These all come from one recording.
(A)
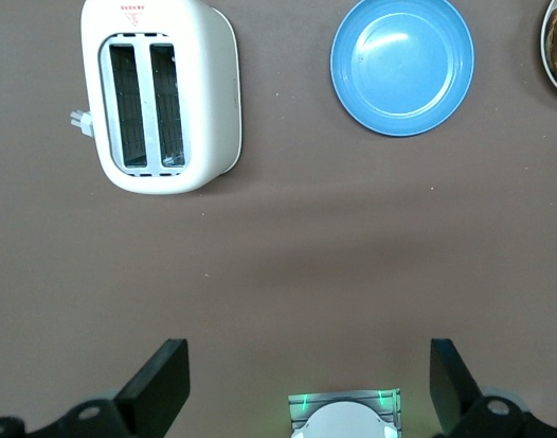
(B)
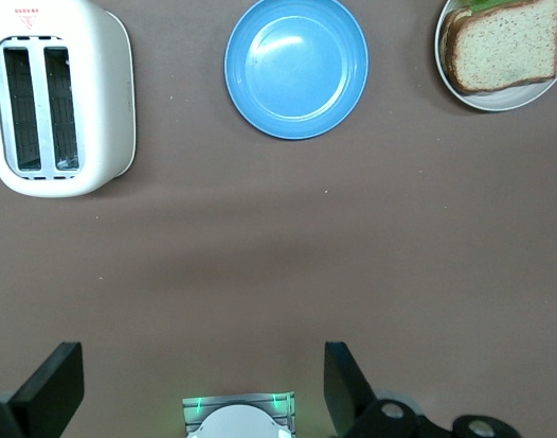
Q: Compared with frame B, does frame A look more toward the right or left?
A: left
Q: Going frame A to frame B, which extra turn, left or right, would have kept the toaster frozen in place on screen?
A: left
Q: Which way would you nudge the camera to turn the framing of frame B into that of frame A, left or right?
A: left
